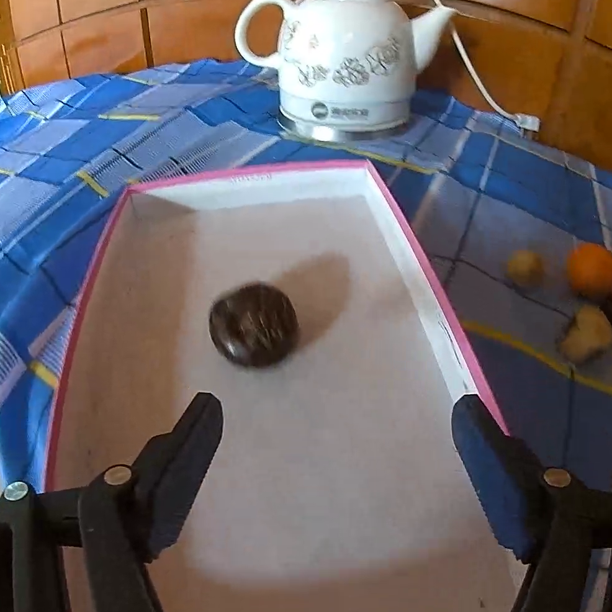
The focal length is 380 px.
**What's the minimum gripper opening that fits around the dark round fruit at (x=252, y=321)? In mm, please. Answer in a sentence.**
Side to side, the width of the dark round fruit at (x=252, y=321) is about 42 mm.

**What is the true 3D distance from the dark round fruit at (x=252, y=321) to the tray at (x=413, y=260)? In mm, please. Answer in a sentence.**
Taking depth into account, the dark round fruit at (x=252, y=321) and the tray at (x=413, y=260) are 95 mm apart.

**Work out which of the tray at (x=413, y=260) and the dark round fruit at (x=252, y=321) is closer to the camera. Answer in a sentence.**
Of the dark round fruit at (x=252, y=321) and the tray at (x=413, y=260), the one nearer the lens is the dark round fruit.

